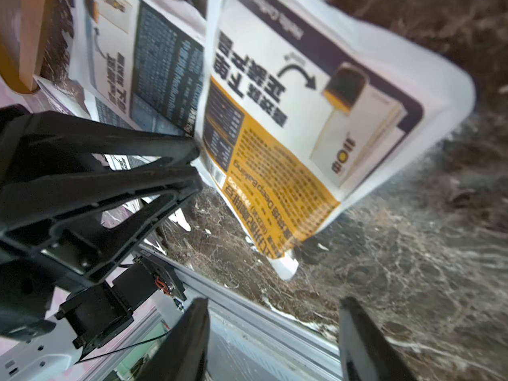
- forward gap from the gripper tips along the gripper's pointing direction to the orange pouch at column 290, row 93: 3.3 cm.
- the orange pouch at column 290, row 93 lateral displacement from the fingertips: Right 0.6 cm.
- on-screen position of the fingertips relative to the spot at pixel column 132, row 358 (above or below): Above.
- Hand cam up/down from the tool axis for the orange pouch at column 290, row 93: Up.
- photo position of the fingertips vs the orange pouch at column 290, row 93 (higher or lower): Lower.
